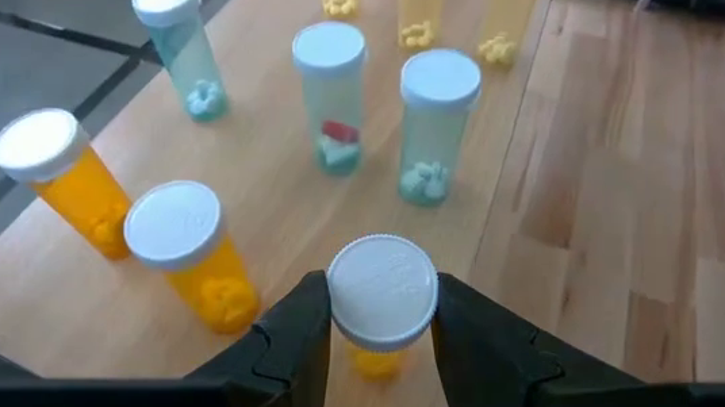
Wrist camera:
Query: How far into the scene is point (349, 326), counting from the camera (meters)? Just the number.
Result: 0.093
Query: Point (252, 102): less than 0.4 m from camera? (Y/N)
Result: Y
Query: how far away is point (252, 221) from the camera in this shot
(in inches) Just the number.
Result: 7.4
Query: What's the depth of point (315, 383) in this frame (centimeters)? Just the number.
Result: 7.5
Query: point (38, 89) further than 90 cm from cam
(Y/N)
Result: Y
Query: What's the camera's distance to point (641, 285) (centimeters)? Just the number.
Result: 32.2
